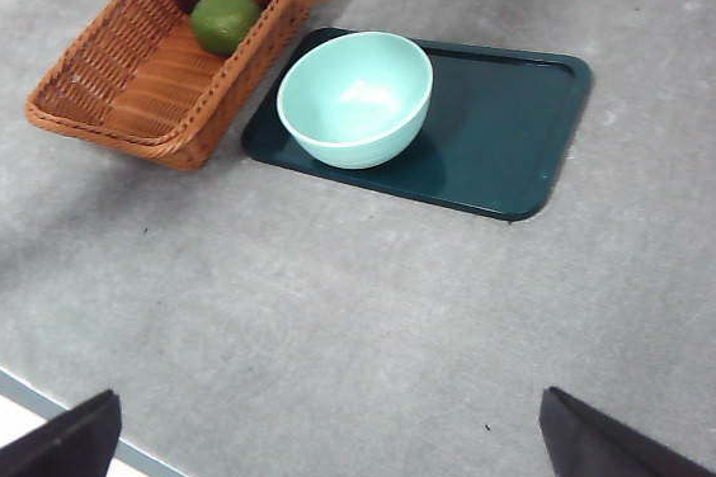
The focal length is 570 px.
remaining end effector advance to the bowl at (356, 98) - 41 cm
gripper lateral delta to the bowl at (356, 98) - right by 2 cm
depth to the dark teal plate at (498, 131) - 45 cm
shift to point the gripper at the dark teal plate at (498, 131) - right by 13 cm, then up by 1 cm
